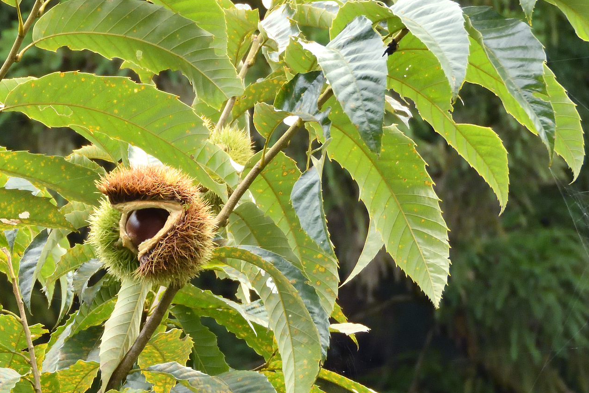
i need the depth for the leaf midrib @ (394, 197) 0.749 metres
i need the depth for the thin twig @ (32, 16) 0.774 metres
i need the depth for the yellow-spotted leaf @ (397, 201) 0.747 metres
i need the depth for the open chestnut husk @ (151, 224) 0.780 metres
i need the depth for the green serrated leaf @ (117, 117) 0.767 metres
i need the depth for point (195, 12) 0.771 metres
